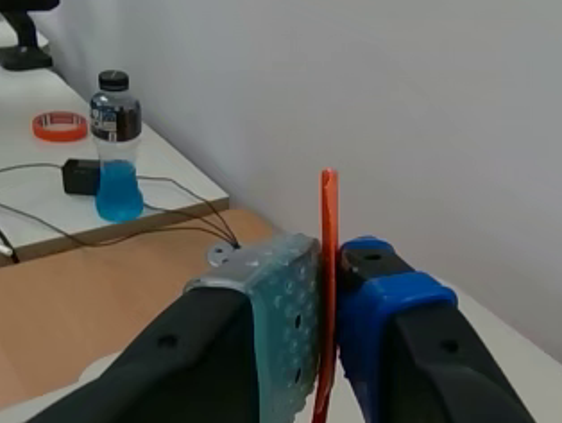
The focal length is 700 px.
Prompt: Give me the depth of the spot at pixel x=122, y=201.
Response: Looks like 1.111m.

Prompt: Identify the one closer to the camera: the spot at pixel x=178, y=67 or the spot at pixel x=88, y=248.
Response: The spot at pixel x=88, y=248 is in front.

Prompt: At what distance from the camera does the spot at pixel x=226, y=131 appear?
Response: Around 1.196m.

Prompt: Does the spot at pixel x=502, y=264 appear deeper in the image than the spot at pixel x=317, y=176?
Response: no

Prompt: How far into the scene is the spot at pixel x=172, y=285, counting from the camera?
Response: It's about 1.003m away.

